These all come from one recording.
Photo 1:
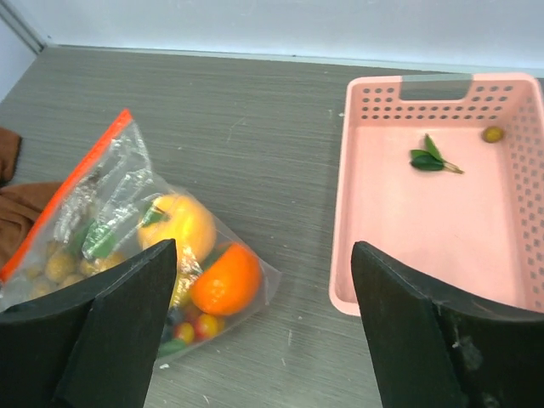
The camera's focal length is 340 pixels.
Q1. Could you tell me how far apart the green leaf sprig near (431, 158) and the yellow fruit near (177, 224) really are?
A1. 33.4 cm

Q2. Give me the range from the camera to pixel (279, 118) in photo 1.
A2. 53.0 cm

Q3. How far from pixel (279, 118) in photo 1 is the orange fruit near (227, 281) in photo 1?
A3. 30.4 cm

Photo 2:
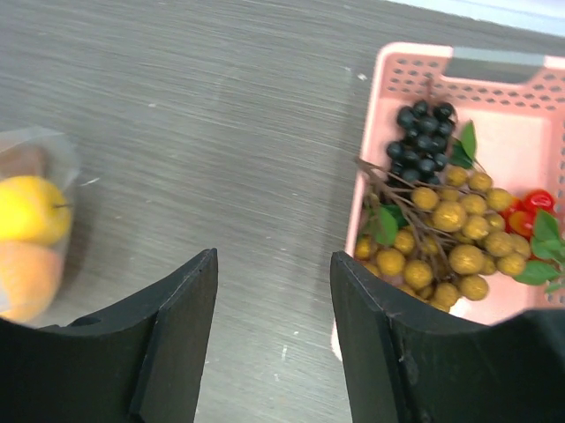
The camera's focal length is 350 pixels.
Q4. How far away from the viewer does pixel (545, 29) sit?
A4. 39.9 cm

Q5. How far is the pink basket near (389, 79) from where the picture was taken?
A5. 36.2 cm

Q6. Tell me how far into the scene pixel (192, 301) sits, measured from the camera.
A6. 10.6 cm

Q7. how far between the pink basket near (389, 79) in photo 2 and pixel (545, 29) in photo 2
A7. 20.9 cm

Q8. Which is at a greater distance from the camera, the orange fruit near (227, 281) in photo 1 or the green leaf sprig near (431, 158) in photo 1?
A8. The green leaf sprig

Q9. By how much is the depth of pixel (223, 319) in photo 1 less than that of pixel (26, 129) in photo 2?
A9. 11.2 cm

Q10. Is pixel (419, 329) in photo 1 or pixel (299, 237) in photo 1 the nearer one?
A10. Pixel (419, 329) in photo 1

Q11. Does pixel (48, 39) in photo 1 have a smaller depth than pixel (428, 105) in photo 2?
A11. No

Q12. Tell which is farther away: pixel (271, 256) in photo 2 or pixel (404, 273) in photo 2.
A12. Pixel (271, 256) in photo 2

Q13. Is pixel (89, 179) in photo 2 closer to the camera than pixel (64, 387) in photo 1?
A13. No

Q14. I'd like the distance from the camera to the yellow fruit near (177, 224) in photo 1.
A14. 30.7 cm

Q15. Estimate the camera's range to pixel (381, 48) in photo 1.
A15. 54.4 cm

